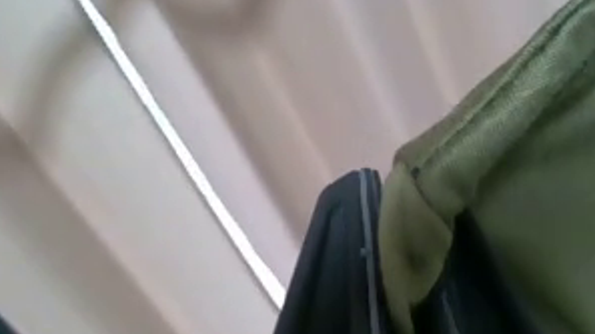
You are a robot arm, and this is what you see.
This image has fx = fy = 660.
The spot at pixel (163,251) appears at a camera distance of 64.5 centimetres.
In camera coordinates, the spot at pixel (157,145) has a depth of 56.5 centimetres.
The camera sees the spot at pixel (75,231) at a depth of 63.4 centimetres.
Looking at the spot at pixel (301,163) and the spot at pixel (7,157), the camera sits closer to the spot at pixel (7,157).
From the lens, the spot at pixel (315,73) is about 61.8 centimetres away.
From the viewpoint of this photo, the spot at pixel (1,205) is 58.2 centimetres away.
